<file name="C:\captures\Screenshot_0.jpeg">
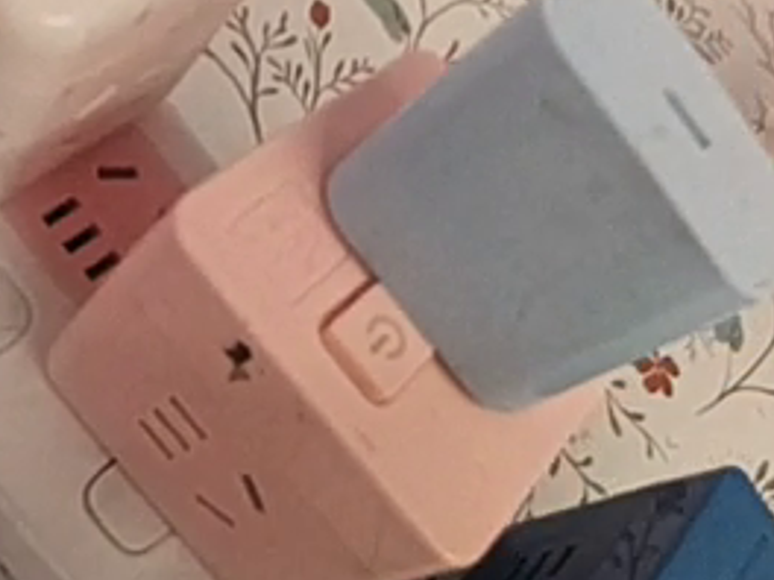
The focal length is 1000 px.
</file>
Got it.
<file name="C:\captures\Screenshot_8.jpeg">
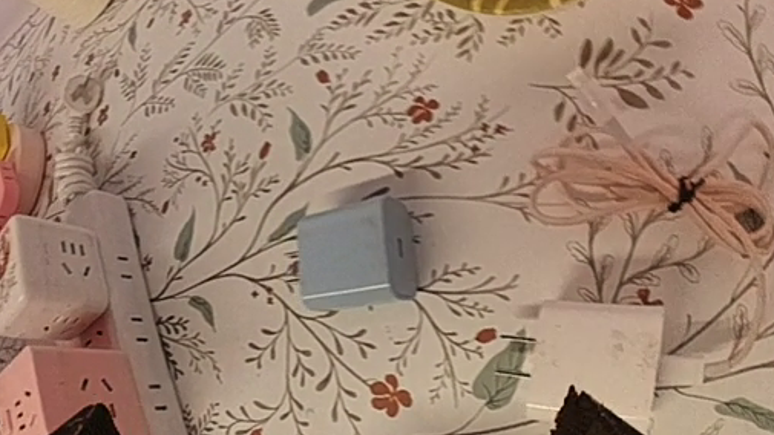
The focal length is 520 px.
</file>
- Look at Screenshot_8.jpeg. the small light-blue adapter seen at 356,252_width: 4.8 cm
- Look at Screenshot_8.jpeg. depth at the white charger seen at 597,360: 14.2 cm
